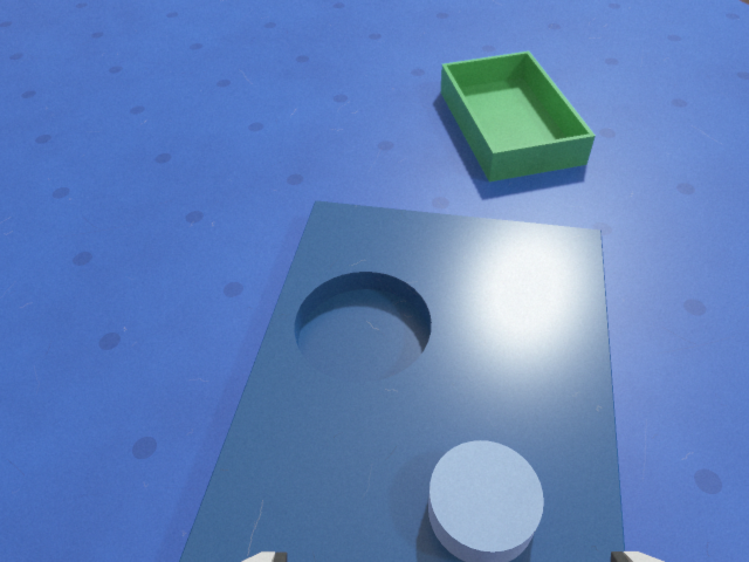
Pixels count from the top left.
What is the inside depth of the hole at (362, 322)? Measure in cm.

1 cm

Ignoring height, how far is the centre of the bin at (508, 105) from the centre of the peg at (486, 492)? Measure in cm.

21 cm

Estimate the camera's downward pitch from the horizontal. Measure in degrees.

49°

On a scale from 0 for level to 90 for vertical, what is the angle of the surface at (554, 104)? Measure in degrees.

90°

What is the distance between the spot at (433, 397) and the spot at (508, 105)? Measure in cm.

19 cm

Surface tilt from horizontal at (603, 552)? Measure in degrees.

0°

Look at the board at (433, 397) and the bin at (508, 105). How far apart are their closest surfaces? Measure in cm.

4 cm

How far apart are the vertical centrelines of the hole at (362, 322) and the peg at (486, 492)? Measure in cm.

8 cm

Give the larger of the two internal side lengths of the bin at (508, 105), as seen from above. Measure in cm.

8 cm

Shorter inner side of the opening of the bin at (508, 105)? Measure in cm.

5 cm

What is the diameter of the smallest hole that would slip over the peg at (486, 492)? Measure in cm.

3 cm

